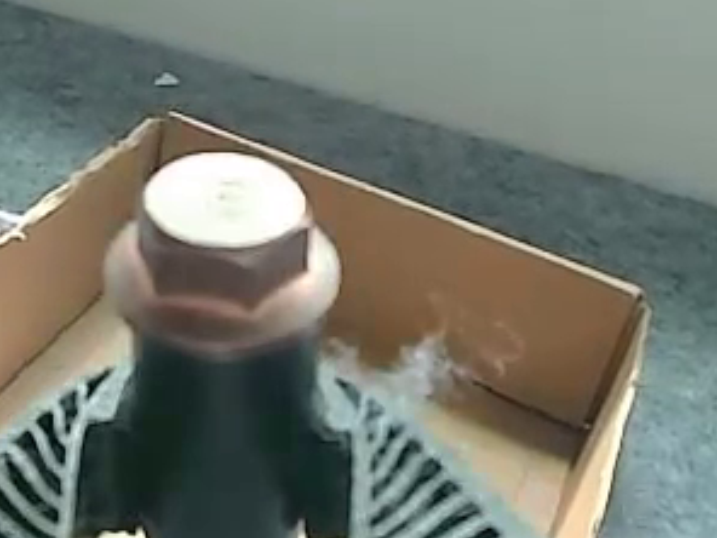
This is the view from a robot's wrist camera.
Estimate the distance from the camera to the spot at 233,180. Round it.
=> By my estimate, the spot at 233,180 is 0.10 m from the camera.
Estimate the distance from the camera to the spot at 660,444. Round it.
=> By my estimate, the spot at 660,444 is 0.34 m from the camera.
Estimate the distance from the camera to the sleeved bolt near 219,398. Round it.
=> By my estimate, the sleeved bolt near 219,398 is 0.10 m from the camera.
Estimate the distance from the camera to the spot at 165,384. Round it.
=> By my estimate, the spot at 165,384 is 0.11 m from the camera.
